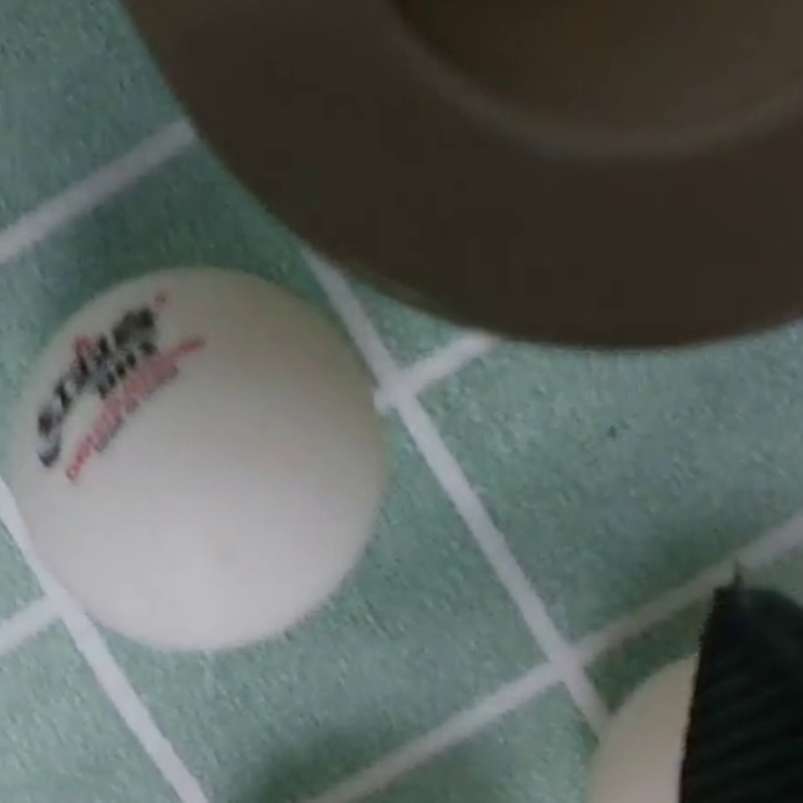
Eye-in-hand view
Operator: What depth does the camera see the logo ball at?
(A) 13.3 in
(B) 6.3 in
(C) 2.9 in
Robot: B
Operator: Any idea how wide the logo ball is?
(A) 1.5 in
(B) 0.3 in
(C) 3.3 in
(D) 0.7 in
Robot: A
